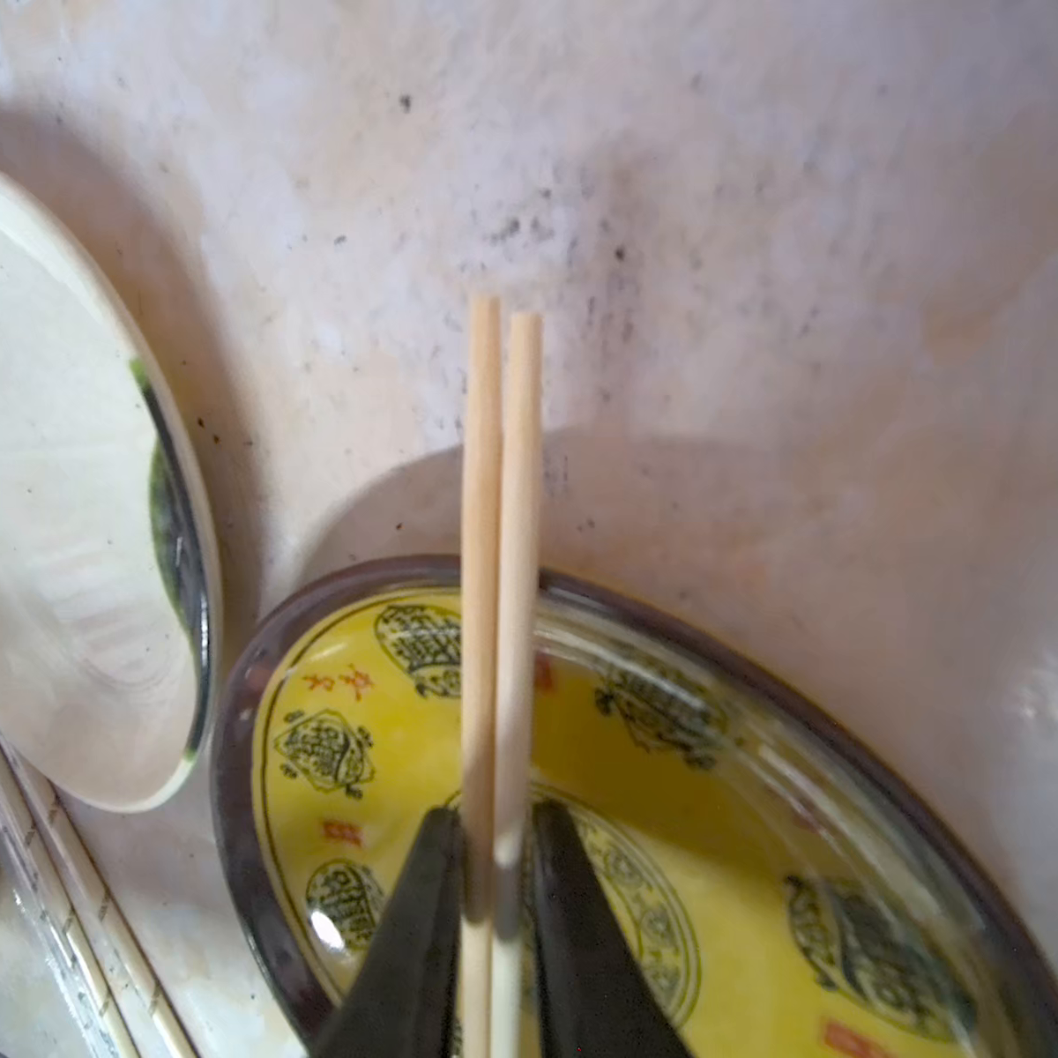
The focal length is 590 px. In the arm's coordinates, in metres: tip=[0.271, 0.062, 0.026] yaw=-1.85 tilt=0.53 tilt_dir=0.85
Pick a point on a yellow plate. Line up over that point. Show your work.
Yellow plate: at (763, 797)
Spot straight below the gripper: (491, 858)
Error right in the picture ≈ 0.037 m
Error up in the picture ≈ 0.015 m
Picture right, in the arm's axes = (cos(yaw), sin(yaw)) = (cos(-1.85), sin(-1.85)) = (-0.276, -0.961)
Picture up, in the arm's axes = (-sin(yaw), cos(yaw)) = (0.961, -0.276)
Move = error right × picture right + error up × picture up = 0.037 × (-0.276, -0.961) + 0.015 × (0.961, -0.276) = (0.004, -0.040) m
New position = tip + move = (0.271, 0.062) + (0.004, -0.040) = (0.275, 0.022) m
Length of the move = √(0.004² + (-0.040)²) = 0.040 m
Lined up already (within 0.02 m)? 0.040 ≥ 0.02, so no
